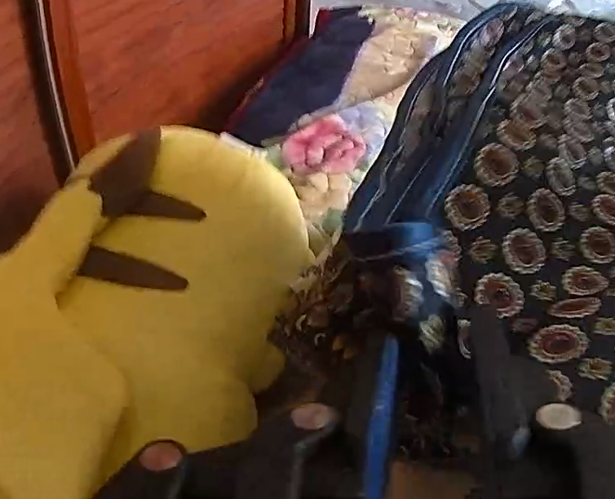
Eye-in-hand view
which of the point at (166, 45) and the point at (581, 280) does the camera see from farther away
Tell me briefly.

It would be the point at (166, 45).

What is the Euclidean distance between the point at (544, 22) and the point at (42, 306)? Round it. Tell me briefly.

It's about 0.35 m.

I want the depth gap: how far behind the point at (42, 306) is the point at (99, 169)? Round it. Tell me briefly.

0.08 m.

